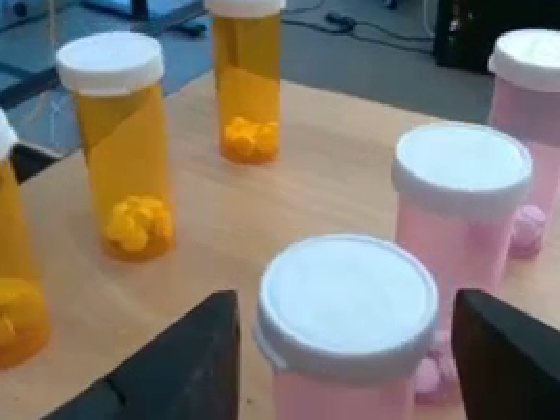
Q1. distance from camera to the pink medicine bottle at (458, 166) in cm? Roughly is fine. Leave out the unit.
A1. 13

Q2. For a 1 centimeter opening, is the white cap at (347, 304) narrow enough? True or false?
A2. False.

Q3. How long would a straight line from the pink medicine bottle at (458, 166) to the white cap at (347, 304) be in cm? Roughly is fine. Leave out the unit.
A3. 4

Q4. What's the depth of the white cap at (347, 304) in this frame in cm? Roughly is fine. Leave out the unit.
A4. 10

